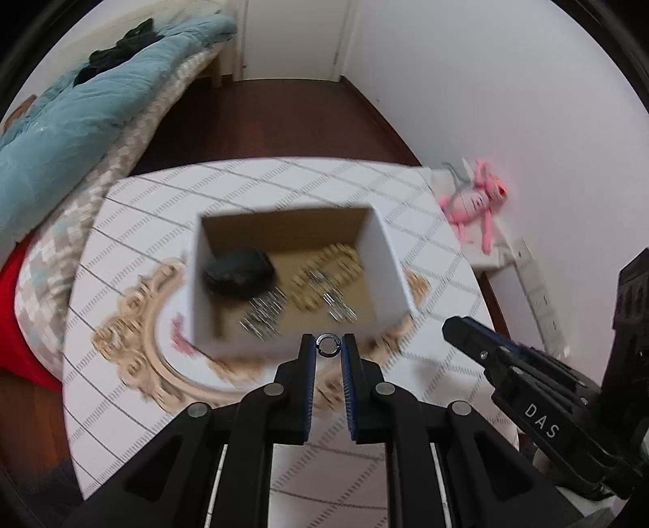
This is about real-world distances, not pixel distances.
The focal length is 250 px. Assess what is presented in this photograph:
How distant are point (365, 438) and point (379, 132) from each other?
5.343 ft

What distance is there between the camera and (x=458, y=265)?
0.321m

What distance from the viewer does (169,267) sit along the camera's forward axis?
0.801ft

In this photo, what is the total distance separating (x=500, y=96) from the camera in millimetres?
527

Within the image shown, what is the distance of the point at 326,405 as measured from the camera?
0.688ft

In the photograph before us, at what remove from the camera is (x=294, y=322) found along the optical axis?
243 millimetres

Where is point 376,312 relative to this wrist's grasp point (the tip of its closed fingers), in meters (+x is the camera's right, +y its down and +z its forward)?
(0.053, 0.004, 0.128)

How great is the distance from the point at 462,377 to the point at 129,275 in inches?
16.20

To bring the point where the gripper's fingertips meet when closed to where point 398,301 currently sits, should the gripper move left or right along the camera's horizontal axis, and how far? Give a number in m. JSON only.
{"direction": "right", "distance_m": 0.063}

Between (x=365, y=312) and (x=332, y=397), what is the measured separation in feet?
0.313

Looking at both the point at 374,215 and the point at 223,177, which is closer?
the point at 374,215

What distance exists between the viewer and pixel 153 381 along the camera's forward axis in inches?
7.27

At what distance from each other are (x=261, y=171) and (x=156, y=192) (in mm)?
166

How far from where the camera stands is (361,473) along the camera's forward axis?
0.180 m

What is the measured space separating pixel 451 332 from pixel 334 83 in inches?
92.27

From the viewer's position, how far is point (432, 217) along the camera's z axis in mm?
358

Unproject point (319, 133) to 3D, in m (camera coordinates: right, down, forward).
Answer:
(-0.041, -0.778, 1.205)

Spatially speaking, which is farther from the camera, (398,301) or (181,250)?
(181,250)

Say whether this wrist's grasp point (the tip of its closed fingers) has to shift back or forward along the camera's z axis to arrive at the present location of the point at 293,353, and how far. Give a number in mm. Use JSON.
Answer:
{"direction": "forward", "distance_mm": 98}

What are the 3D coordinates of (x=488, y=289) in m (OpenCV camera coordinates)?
(0.608, 0.052, 0.796)

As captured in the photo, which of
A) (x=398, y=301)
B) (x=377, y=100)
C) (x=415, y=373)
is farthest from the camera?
(x=377, y=100)

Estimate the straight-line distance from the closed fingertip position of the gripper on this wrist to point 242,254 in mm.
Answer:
123

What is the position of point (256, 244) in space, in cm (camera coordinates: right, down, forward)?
(-7.4, -3.3, 25.5)

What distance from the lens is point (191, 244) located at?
18.5 centimetres

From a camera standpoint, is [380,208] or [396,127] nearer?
[380,208]

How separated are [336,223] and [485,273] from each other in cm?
81.0

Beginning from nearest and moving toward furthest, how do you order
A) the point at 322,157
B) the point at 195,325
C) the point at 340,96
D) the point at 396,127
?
the point at 195,325 < the point at 322,157 < the point at 396,127 < the point at 340,96
